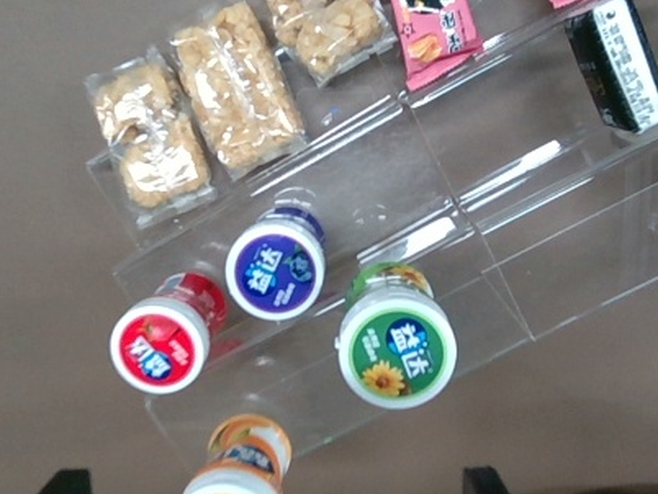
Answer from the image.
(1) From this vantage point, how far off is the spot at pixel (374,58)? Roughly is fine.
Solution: 481 mm
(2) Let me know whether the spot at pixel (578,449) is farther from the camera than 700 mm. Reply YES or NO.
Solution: NO
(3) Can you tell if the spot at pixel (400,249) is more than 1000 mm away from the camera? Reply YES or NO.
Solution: NO
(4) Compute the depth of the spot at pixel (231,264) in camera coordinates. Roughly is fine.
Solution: 350 mm
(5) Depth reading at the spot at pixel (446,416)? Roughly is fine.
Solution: 545 mm
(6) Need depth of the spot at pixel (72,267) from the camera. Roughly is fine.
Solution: 533 mm
